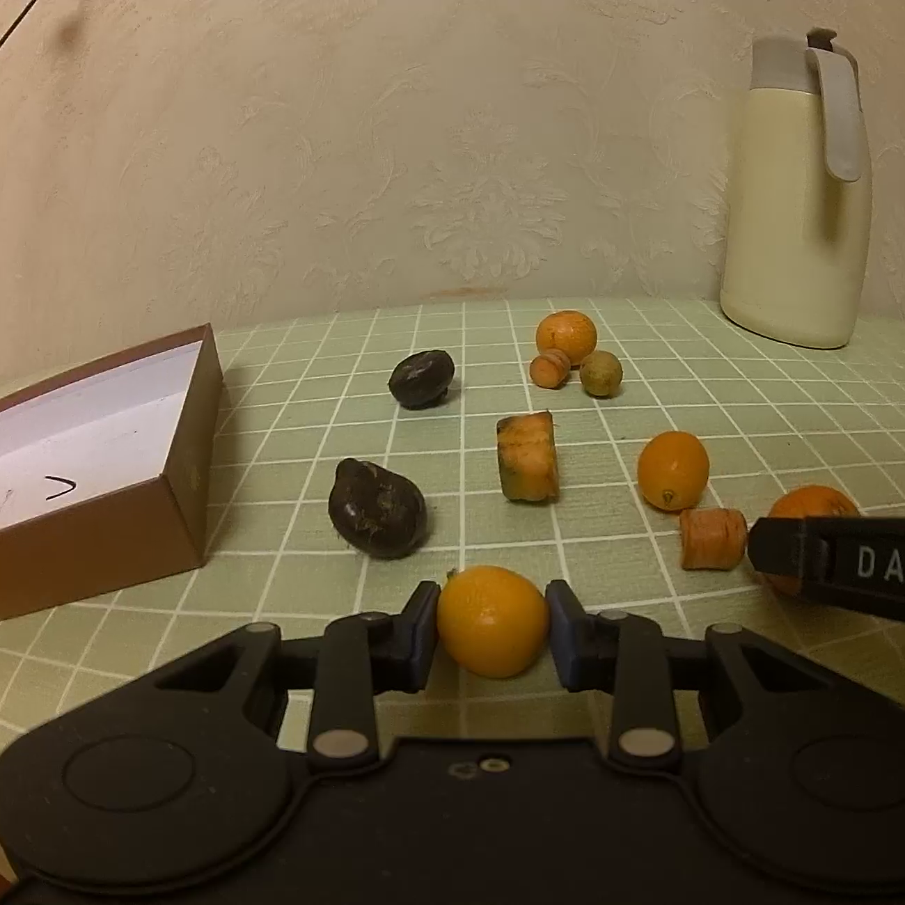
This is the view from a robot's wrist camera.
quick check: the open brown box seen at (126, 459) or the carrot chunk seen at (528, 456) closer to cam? carrot chunk
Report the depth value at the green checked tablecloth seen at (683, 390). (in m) 0.302
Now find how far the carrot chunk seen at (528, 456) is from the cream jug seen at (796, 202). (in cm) 30.9
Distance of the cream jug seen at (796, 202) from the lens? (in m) 0.304
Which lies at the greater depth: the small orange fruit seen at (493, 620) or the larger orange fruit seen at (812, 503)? larger orange fruit
